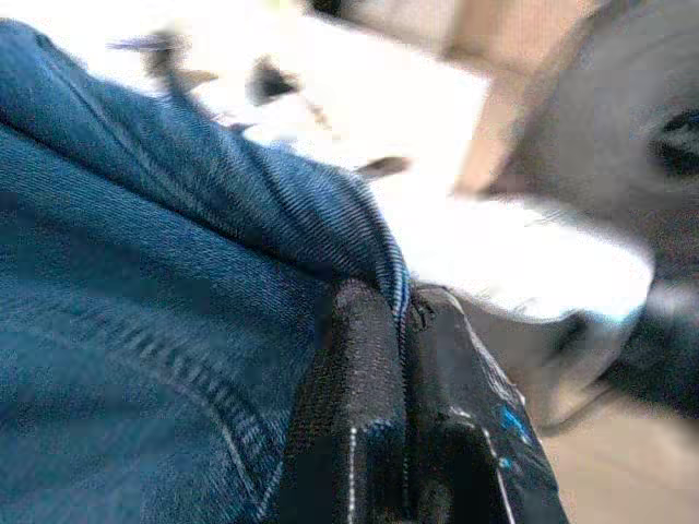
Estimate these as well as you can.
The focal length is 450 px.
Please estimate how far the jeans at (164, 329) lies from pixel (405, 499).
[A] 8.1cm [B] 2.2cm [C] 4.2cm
[A]
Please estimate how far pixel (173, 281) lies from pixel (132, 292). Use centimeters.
1.2cm
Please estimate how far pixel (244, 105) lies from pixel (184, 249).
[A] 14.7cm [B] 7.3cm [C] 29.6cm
[C]
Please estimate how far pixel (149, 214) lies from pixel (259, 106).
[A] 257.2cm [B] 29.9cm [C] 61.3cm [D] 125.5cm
[B]
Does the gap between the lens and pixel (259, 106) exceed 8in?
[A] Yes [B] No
[A]
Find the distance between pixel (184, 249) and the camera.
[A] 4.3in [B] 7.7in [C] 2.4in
[A]
